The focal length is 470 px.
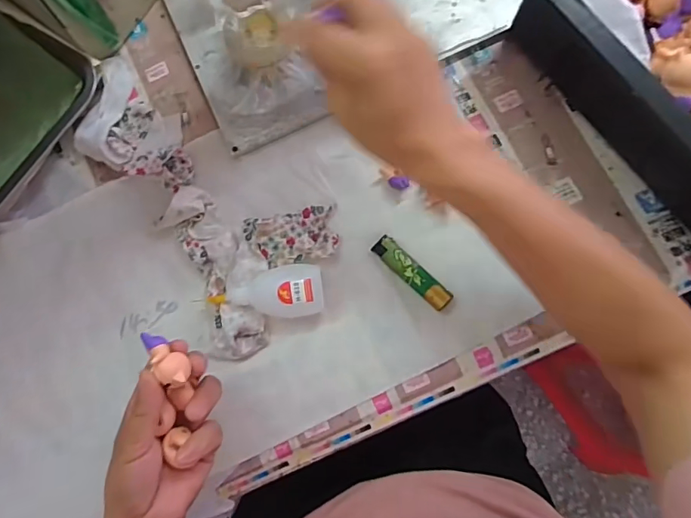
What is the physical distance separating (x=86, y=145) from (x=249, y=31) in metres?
0.189

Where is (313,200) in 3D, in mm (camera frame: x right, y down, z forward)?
(-33, -55, 448)

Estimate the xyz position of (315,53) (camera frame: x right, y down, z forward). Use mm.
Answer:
(-21, -134, 310)

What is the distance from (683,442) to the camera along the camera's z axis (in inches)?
12.28

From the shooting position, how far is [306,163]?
45.1 cm

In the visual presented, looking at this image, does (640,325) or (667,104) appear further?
(667,104)

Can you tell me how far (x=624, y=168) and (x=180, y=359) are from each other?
412 millimetres

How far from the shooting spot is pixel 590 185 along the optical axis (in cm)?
45.5

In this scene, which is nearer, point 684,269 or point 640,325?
point 640,325

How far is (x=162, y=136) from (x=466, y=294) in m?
0.318

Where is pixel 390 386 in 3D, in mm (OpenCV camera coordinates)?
(37, 112, 423)

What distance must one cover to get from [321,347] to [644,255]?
11.31 inches

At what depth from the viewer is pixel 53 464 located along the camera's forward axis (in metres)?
0.395

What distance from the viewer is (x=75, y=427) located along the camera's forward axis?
0.406 meters

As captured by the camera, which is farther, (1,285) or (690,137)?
(1,285)

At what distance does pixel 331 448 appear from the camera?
1.375 feet

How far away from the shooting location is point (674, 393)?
1.045 ft

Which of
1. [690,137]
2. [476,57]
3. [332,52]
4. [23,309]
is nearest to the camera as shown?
[332,52]

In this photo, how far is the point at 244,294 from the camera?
40.7 cm

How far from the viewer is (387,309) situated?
1.417ft

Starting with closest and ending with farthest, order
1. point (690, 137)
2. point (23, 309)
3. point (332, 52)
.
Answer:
point (332, 52) → point (690, 137) → point (23, 309)

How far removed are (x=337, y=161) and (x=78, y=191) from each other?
0.855ft
